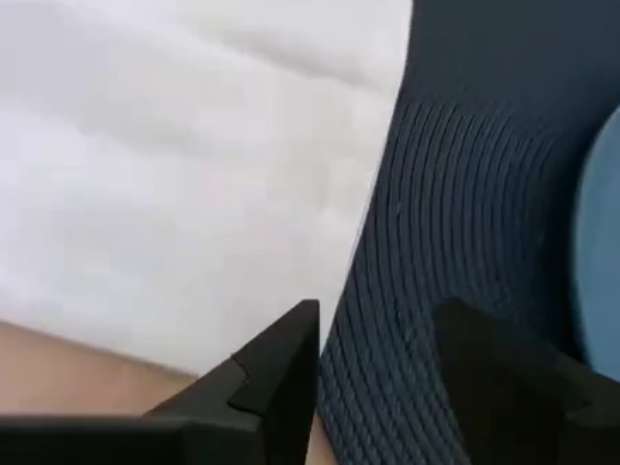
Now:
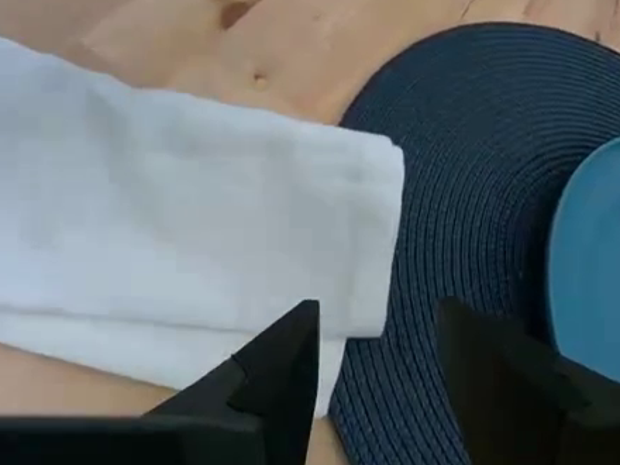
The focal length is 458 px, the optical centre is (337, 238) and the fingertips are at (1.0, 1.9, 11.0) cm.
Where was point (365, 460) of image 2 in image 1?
[354, 453]
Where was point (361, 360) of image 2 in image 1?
[353, 336]
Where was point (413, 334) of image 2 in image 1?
[415, 306]
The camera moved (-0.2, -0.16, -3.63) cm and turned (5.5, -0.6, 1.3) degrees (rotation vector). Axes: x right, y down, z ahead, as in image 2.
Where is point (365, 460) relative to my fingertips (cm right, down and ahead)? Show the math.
In image 1: (354, 453)
Lens distortion: small
Corrected for the turn = (354, 453) rotated by (-5.5, 0.6, -1.3) degrees = (365, 509)
Parallax in y = 509 - 460 = 49 px
Pixels from centre = 509 - 238 = 271 px
Depth = (focal length · move down - pixels from centre · move ahead) / parallax = (458 · (-0.16) - 271 · (-3.63)) / 49 = (-73.28 - (-983.73)) / 49 = 910.45 / 49 = 18.6 cm
Right of the camera = (x - centre x) · depth / focal length = (365 - 337) · 18.6 / 458 = 1.1 cm
Down from the camera = (y - centre y) · depth / focal length = (460 - 238) · 18.6 / 458 = 9.0 cm
Offset = (right, down, depth) - fingertips = (1.1, 9.0, 18.6) - (1.0, 1.9, 11.0) = (0.1, 7.1, 7.6) cm
Between the fingers? no
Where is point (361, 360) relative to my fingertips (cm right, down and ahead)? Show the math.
In image 1: (353, 336)
Lens distortion: small
Corrected for the turn = (353, 336) rotated by (-5.5, 0.6, -1.3) degrees = (361, 383)
Parallax in y = 383 - 360 = 23 px
Pixels from centre = 383 - 238 = 145 px
Depth = (focal length · move down - pixels from centre · move ahead) / parallax = (458 · (-0.16) - 145 · (-3.63)) / 23 = (-73.28 - (-526.35)) / 23 = 453.07 / 23 = 19.7 cm
Right of the camera = (x - centre x) · depth / focal length = (361 - 337) · 19.7 / 458 = 1.0 cm
Down from the camera = (y - centre y) · depth / focal length = (360 - 238) · 19.7 / 458 = 5.2 cm
Offset = (right, down, depth) - fingertips = (1.0, 5.2, 19.7) - (1.0, 1.9, 11.0) = (0.0, 3.3, 8.7) cm
Between the fingers? no
